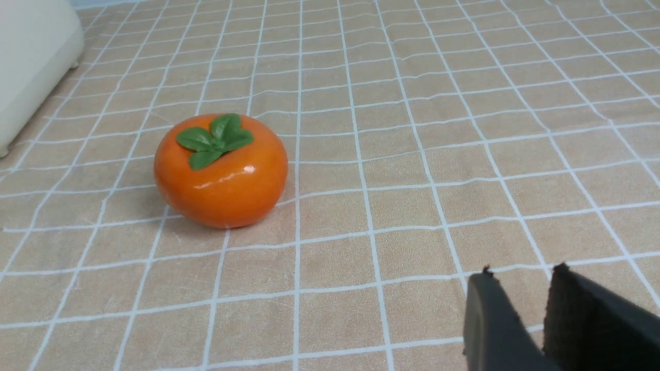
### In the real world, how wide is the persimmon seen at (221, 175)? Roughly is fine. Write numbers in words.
eight centimetres

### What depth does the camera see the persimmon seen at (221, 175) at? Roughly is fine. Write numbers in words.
twenty-eight centimetres

